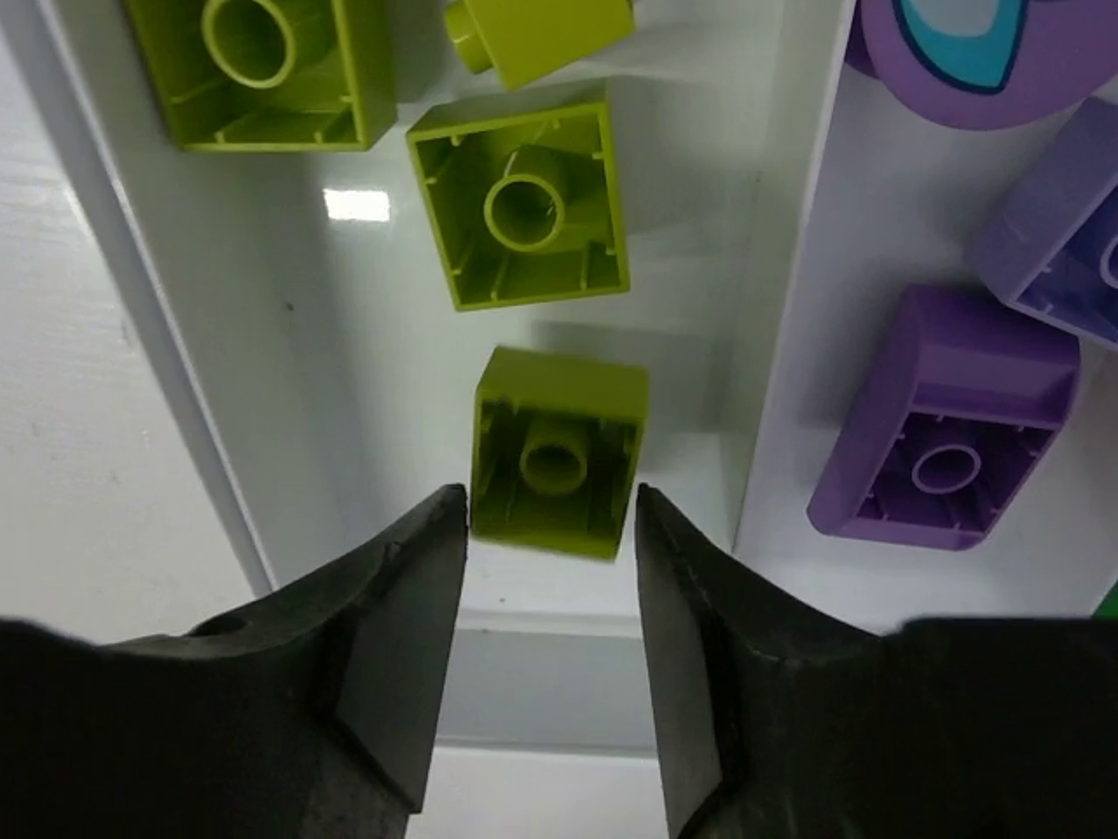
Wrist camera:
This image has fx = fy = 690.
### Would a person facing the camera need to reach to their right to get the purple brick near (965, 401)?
No

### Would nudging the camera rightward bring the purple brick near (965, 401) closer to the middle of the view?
Yes

